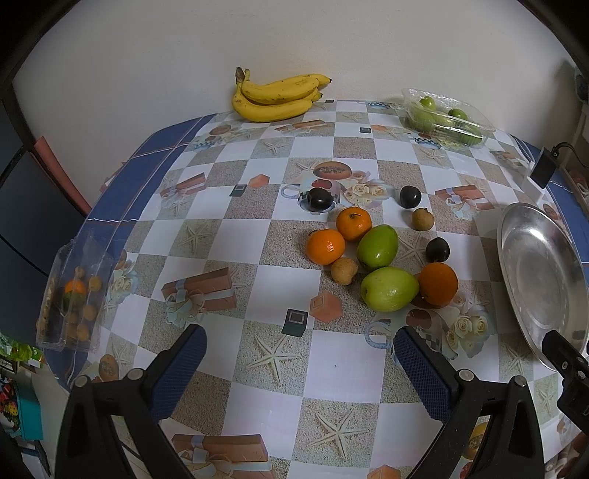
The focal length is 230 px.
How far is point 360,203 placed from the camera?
263mm

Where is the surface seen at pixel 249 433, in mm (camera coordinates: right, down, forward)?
(-43, 152, 153)

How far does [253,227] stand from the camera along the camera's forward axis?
10.43 inches

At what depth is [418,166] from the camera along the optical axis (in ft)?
0.929

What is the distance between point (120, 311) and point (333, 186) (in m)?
0.333

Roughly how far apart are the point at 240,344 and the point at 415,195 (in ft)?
0.818

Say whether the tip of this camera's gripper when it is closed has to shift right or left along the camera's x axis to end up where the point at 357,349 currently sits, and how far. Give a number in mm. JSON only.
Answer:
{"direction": "right", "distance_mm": 51}

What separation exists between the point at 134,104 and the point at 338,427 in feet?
2.910

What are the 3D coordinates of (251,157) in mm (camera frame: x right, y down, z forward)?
(-77, -168, 339)

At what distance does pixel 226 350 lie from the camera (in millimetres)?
196

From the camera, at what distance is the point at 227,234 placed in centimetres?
26.6

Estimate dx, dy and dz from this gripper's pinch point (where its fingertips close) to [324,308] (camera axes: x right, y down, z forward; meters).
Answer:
(0.024, 0.011, 0.074)

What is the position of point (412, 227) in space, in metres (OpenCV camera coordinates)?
(0.132, -0.037, 0.236)

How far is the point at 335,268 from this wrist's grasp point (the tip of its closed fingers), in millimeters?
83

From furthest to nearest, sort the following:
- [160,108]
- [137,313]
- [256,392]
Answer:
[160,108]
[137,313]
[256,392]

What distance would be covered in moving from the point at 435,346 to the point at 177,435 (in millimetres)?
262

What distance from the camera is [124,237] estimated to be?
0.981ft

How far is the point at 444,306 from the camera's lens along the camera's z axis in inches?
7.34

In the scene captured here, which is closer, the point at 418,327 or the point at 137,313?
the point at 418,327

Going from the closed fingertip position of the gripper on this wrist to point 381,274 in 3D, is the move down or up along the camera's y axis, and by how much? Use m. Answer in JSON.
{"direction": "up", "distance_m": 0.023}

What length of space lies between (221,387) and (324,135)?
15.24 inches

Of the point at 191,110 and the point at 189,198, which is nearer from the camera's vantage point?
the point at 189,198

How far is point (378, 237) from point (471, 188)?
8.33 inches

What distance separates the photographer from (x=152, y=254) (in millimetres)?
269

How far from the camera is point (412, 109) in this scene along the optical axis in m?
0.313

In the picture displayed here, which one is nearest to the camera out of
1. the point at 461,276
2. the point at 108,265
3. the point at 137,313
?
the point at 461,276
